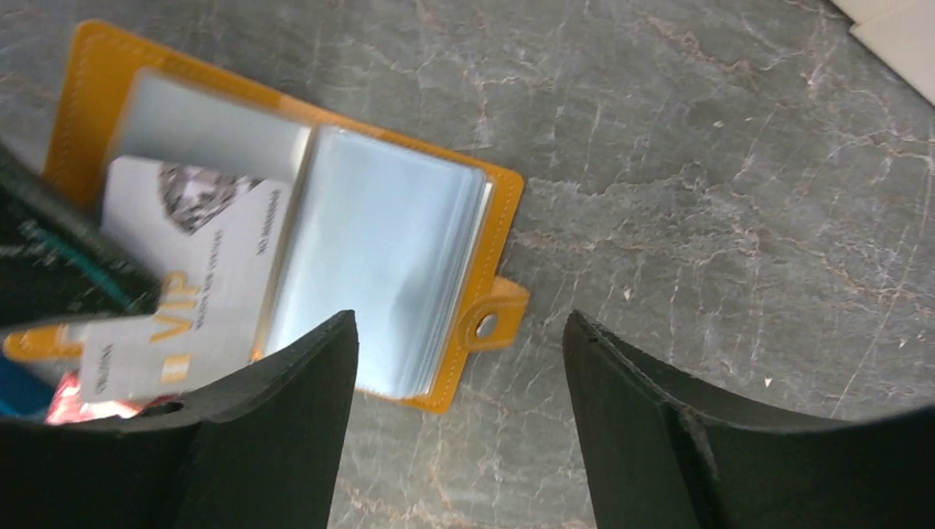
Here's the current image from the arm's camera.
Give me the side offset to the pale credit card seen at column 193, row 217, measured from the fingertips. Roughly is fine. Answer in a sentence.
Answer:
Lining my fingers up with the pale credit card seen at column 193, row 217 takes a sideways move of 9 cm to the left.
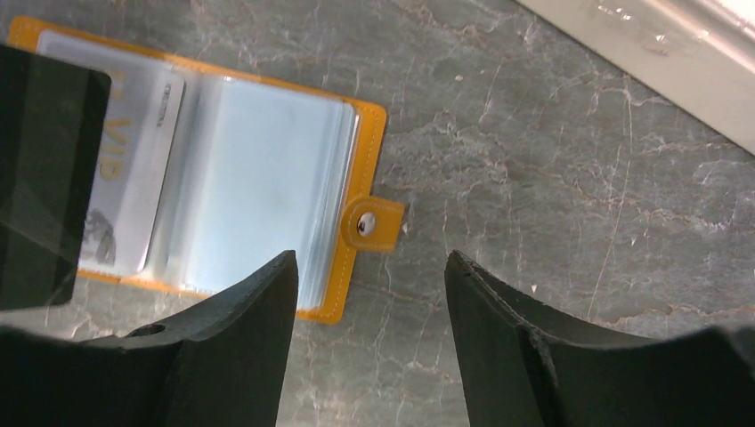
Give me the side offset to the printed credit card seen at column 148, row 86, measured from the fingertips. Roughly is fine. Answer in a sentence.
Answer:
Lining my fingers up with the printed credit card seen at column 148, row 86 takes a sideways move of 9 cm to the left.
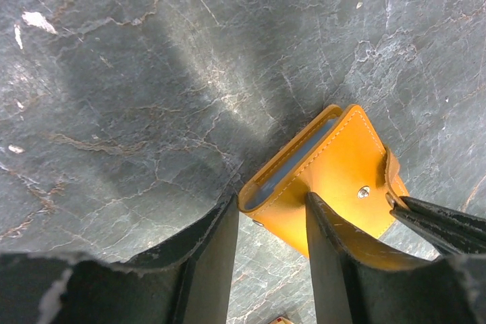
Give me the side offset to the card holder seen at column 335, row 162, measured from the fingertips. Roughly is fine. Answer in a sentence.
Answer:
Lining my fingers up with the card holder seen at column 335, row 162 takes a sideways move of 3 cm to the right.
